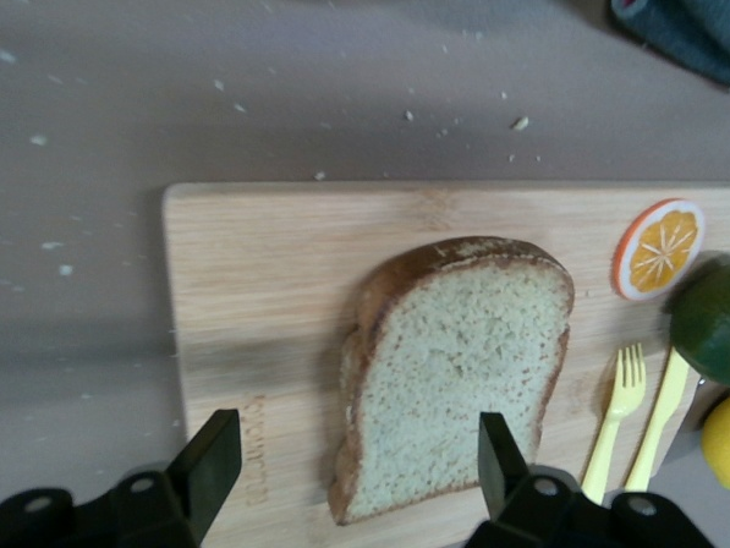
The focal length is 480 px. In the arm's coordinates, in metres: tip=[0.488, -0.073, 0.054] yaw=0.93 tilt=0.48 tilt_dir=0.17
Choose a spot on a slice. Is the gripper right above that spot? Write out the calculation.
Slice: pixel (460, 336)
Going straight down, the gripper lands at: (329, 353)
Error right in the picture ~ 0.054 m
Error up in the picture ~ 0.004 m
Picture right, in the arm's axes = (cos(yaw), sin(yaw)) = (cos(0.93), sin(0.93)) = (0.598, 0.802)
Picture up, in the arm's axes = (-sin(yaw), cos(yaw)) = (-0.802, 0.598)
Move = error right * picture right + error up * picture up = 0.054 * (0.598, 0.802) + 0.004 * (-0.802, 0.598) = (0.029, 0.046) m
Goal = tip + move = (0.488, -0.073) + (0.029, 0.046) = (0.517, -0.027) m
Distance to move = sqrt(0.029**2 + 0.046**2) = 0.054 m
Lined up (within 0.02 m)? 0.054 >= 0.02, so no
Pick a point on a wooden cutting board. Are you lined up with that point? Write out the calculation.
Wooden cutting board: pixel (270, 259)
Going straight down, the gripper lands at: (329, 353)
Error right in the picture ~ -0.020 m
Error up in the picture ~ 0.049 m
Picture right, in the arm's axes = (cos(yaw), sin(yaw)) = (cos(0.93), sin(0.93)) = (0.598, 0.802)
Picture up, in the arm's axes = (-sin(yaw), cos(yaw)) = (-0.802, 0.598)
Move = error right * picture right + error up * picture up = -0.020 * (0.598, 0.802) + 0.049 * (-0.802, 0.598) = (-0.051, 0.013) m
Goal = tip + move = (0.488, -0.073) + (-0.051, 0.013) = (0.437, -0.060) m
Distance to move = sqrt((-0.051)**2 + 0.013**2) = 0.053 m
Lined up (within 0.02 m)? 0.053 >= 0.02, so no
